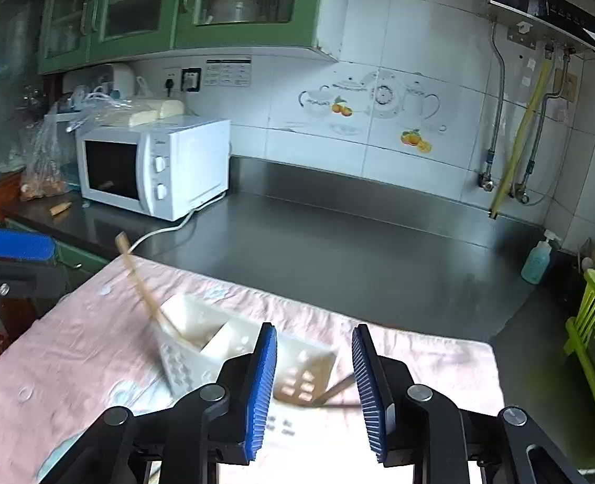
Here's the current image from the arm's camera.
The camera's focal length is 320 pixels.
whether the surface at [64, 217] is farther from the viewer than the surface at [302, 445]
(yes/no)
Answer:
yes
please estimate depth for the surface at [471, 104]
Use a full sentence.
Answer:
The camera sees the surface at [471, 104] at a depth of 31.3in.
Which is the more distant of the surface at [450, 357] and the surface at [85, 248]? Use a full sentence.
Answer:
Between the surface at [450, 357] and the surface at [85, 248], the greater distance from the camera belongs to the surface at [85, 248].
camera to the surface at [576, 329] distance pls
Use a full sentence.
Answer:
The surface at [576, 329] appears at a camera distance of 18.9in.
